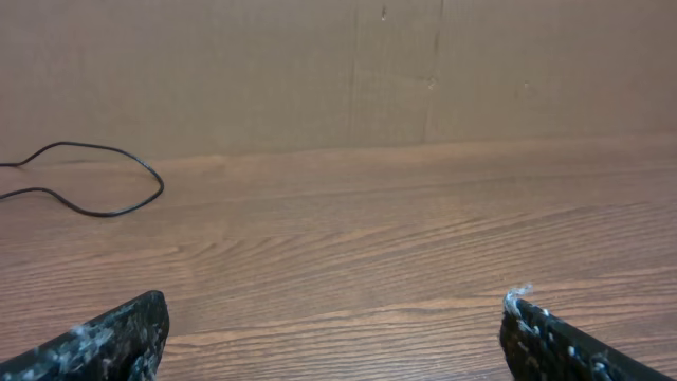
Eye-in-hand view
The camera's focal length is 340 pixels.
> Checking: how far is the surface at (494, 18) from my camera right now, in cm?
approximately 58.1 cm
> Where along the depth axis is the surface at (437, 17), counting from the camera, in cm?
approximately 56.4 cm
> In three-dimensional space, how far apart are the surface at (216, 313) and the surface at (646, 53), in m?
approximately 0.882 m
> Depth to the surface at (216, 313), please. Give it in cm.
approximately 30.3 cm
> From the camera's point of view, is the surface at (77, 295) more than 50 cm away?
nope
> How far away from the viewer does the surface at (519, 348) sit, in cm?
approximately 8.7 cm
